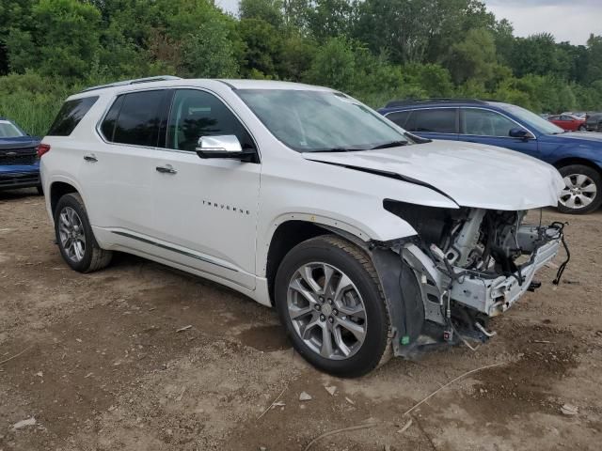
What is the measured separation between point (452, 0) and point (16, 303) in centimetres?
6481

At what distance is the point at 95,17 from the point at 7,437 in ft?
77.2

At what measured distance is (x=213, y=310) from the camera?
422 centimetres

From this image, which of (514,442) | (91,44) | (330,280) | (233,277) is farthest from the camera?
(91,44)

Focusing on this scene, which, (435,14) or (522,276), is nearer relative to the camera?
(522,276)

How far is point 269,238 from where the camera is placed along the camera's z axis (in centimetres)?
333

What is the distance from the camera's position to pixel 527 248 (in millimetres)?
3486

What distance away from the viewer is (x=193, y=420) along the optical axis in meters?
2.78

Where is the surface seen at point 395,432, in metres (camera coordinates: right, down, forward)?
(0.48, 1.05, 2.66)

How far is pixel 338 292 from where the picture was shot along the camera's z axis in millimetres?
3023

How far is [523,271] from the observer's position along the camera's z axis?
10.0ft

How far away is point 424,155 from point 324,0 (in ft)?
202

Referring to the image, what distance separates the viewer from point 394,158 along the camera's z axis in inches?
127

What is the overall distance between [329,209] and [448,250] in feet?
2.36

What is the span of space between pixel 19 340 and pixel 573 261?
519 centimetres

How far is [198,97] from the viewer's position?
3.92m

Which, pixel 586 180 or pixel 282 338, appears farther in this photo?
pixel 586 180

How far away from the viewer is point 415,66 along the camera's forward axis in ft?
133

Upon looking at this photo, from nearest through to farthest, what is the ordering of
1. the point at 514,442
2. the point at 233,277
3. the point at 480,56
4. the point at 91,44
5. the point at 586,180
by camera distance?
the point at 514,442 → the point at 233,277 → the point at 586,180 → the point at 91,44 → the point at 480,56

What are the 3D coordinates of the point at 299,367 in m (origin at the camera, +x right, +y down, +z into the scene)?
(-0.01, 0.89, 3.29)

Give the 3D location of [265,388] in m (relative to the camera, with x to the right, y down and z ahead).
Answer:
(-0.21, 0.96, 3.07)

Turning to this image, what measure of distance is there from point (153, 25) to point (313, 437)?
2964 centimetres

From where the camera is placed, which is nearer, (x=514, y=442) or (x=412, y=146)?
(x=514, y=442)
